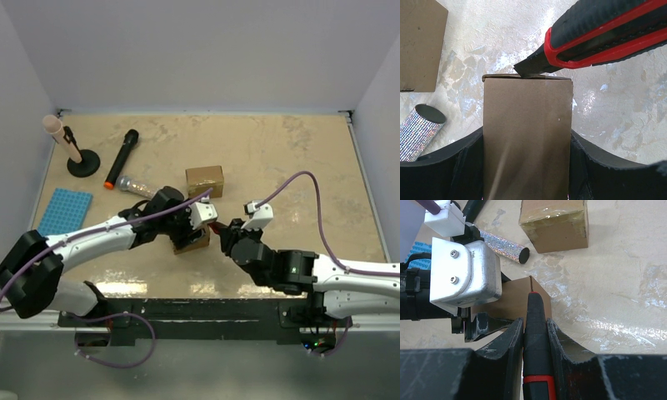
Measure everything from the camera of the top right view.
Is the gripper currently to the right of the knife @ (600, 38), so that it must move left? no
